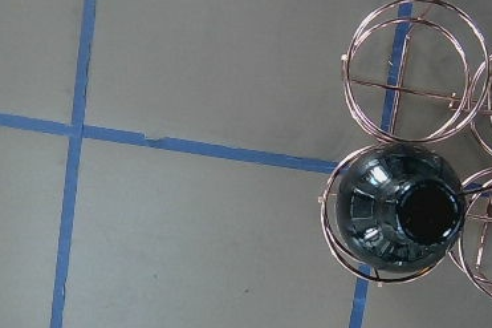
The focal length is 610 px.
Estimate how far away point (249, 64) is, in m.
0.481
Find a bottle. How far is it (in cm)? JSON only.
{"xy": [401, 199], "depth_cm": 23.8}
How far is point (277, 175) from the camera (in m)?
0.491
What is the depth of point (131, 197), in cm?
49.5
